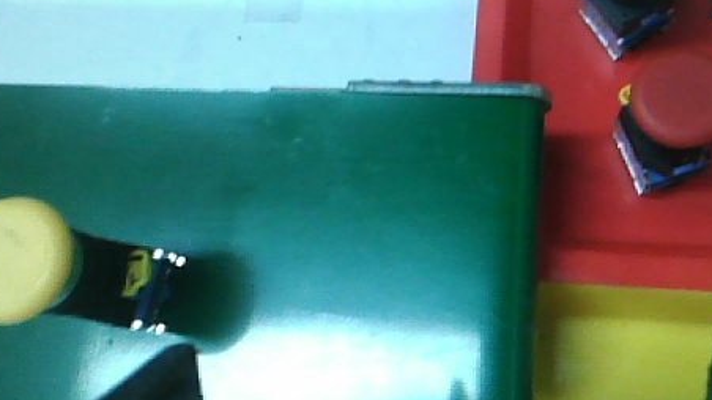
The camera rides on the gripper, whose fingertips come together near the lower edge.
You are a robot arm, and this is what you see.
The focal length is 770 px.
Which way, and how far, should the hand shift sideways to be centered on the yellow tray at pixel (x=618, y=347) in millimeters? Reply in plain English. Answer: My estimate is 68 millimeters right.
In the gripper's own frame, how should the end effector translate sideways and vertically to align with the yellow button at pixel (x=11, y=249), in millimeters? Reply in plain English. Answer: It's 129 millimeters left and 25 millimeters down.
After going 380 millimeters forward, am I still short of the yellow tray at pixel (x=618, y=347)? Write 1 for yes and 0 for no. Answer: 0
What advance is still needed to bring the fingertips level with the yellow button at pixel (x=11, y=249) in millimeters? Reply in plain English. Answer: 104 millimeters from the fingertips.
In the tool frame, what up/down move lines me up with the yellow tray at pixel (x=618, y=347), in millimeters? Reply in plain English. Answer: The gripper should go 114 millimeters down.
